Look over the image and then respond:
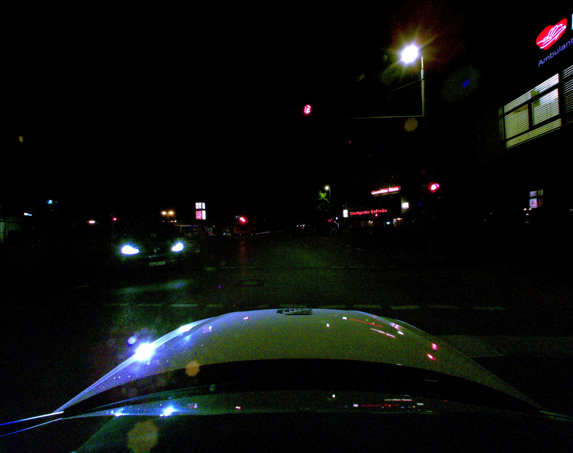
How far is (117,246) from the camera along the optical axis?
73.5 feet

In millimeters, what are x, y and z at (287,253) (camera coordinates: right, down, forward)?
(62, 1550, 12948)

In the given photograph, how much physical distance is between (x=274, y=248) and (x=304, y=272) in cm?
875

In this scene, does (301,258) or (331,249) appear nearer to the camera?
(301,258)

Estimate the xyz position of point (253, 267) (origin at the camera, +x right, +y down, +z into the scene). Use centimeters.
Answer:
(-126, 156, 846)

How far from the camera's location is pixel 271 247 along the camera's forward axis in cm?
1688

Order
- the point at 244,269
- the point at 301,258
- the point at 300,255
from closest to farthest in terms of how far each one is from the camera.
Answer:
the point at 244,269 < the point at 301,258 < the point at 300,255

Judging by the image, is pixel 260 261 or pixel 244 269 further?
pixel 260 261

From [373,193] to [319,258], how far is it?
29.0 meters

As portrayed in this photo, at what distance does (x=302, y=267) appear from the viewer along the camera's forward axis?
8316 millimetres

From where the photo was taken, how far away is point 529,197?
42.9ft

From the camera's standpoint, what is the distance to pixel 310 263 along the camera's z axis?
9.16 m

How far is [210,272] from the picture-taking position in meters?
7.66

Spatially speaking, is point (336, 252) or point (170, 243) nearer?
point (170, 243)

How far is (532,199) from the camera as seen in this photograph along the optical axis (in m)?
13.0

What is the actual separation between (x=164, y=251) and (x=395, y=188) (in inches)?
1308

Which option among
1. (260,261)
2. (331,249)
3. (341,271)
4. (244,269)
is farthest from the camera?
(331,249)

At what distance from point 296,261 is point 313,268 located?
2005mm

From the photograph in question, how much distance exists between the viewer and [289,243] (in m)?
21.0

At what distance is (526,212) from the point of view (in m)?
13.2

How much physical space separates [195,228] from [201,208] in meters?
28.8

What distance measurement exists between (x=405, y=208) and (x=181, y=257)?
33.2 meters

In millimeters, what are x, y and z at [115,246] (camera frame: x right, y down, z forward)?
(-17023, 1985, 22400)
